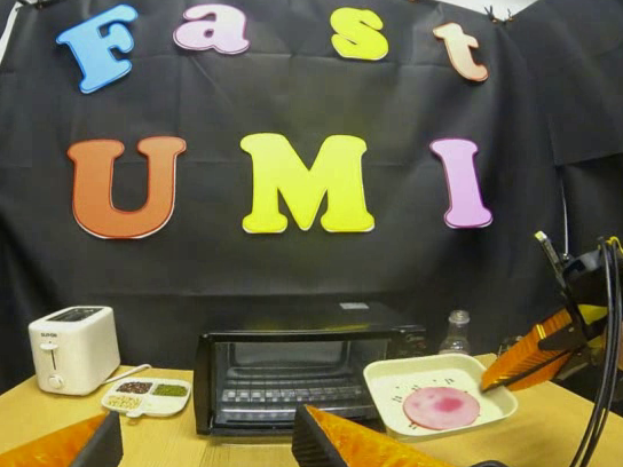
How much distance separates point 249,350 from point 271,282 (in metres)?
0.255

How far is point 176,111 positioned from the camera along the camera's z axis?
2.821ft

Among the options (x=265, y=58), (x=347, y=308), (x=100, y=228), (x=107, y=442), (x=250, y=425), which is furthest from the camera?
(x=265, y=58)

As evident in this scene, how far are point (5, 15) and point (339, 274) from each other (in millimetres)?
1285

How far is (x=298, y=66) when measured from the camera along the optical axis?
92.7 cm

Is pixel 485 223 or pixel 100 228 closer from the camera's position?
pixel 100 228

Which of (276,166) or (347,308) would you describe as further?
(276,166)

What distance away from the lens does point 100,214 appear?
77.1 centimetres

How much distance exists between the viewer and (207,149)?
866 mm

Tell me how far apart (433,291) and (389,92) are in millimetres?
624

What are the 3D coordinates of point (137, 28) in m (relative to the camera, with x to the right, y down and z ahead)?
(-0.458, -0.722, 0.849)

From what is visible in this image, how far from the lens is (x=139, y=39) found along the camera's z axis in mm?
848

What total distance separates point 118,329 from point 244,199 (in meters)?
0.476

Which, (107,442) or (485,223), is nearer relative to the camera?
(107,442)

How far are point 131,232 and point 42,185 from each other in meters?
0.277

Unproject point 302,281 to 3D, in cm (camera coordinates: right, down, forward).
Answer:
(-1.9, 12.8, 87.4)

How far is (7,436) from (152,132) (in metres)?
0.833

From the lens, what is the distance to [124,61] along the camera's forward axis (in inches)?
32.82

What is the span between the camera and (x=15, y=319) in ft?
2.220

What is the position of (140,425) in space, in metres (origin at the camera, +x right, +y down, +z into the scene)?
(-0.241, 0.333, 0.437)

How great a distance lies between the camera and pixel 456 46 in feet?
3.432

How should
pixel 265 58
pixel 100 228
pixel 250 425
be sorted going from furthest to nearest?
pixel 265 58 → pixel 100 228 → pixel 250 425

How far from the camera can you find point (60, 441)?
0.276ft
